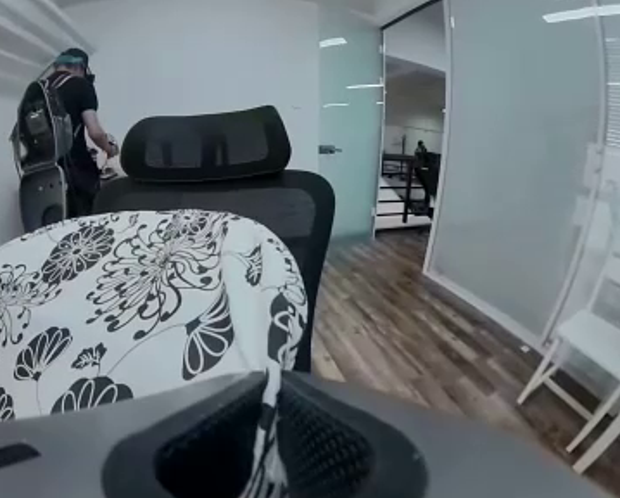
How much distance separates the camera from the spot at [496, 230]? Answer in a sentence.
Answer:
In camera coordinates, the spot at [496, 230] has a depth of 155.4cm.
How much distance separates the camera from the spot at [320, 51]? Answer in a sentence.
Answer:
In camera coordinates, the spot at [320, 51] has a depth of 205.5cm.
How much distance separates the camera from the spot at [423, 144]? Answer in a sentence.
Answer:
In camera coordinates, the spot at [423, 144] has a depth of 295.6cm.
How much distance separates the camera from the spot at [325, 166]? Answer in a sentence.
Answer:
In camera coordinates, the spot at [325, 166] has a depth of 242.6cm.
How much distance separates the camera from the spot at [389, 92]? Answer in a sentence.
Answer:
In camera coordinates, the spot at [389, 92] has a depth of 260.9cm.
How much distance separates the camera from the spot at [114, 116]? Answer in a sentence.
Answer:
In camera coordinates, the spot at [114, 116] has a depth of 163.5cm.
